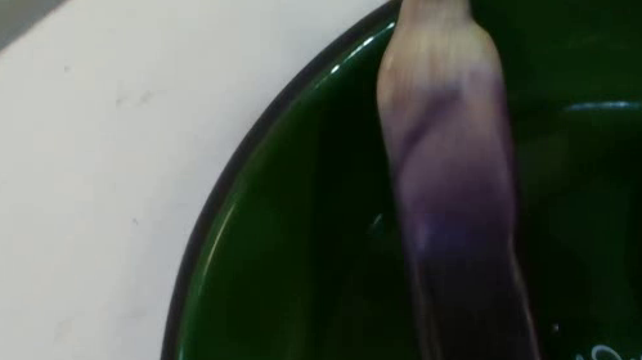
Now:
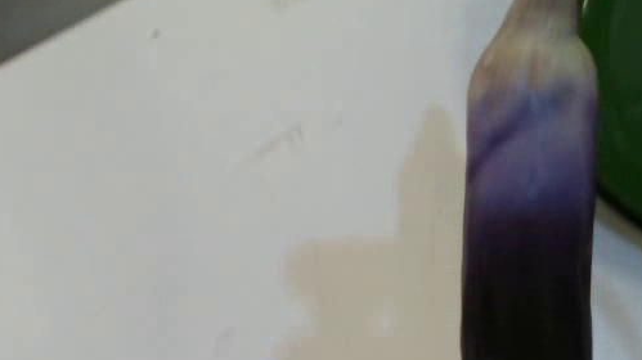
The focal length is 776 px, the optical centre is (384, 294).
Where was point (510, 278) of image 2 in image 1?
moved
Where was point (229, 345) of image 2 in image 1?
out of view
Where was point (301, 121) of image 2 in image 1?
out of view
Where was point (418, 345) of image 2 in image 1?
out of view
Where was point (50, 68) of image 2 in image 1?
out of view
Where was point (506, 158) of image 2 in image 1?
moved
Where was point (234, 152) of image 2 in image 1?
out of view
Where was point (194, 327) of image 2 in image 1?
out of view
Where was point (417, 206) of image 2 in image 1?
out of view
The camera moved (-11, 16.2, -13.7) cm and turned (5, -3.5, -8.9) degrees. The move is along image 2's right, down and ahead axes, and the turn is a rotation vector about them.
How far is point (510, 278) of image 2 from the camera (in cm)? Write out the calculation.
Same point in image 1: it moved, so can't triangulate
Depth by eye ≈ 14.6 cm
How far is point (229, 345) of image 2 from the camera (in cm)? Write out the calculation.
Same point in image 1: out of view, so can't triangulate
Depth by eye ≈ 35.9 cm
